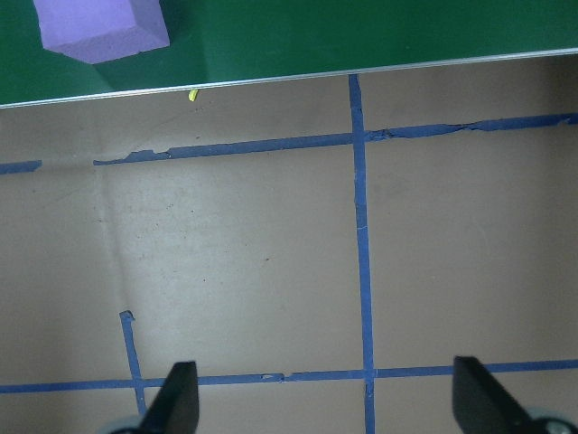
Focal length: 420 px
Of the surface at column 78, row 299 and the purple block at column 99, row 28, the one in front from the camera's view is the purple block at column 99, row 28.
distance from the surface at column 159, row 136 to the purple block at column 99, row 28 is roughly 13.9 cm
The surface at column 429, row 176 sits 38.7 cm from the camera.
The surface at column 87, row 37 sits 26.2 cm from the camera.
Relative to the camera, the surface at column 159, row 136 sits at a depth of 39.3 cm.
The camera depth at the surface at column 560, row 207 is 38.6 cm.
From the viewpoint of this photo, the surface at column 4, row 142 is 40.2 cm away.
Looking through the camera, the surface at column 561, row 210 is about 38.6 cm away.
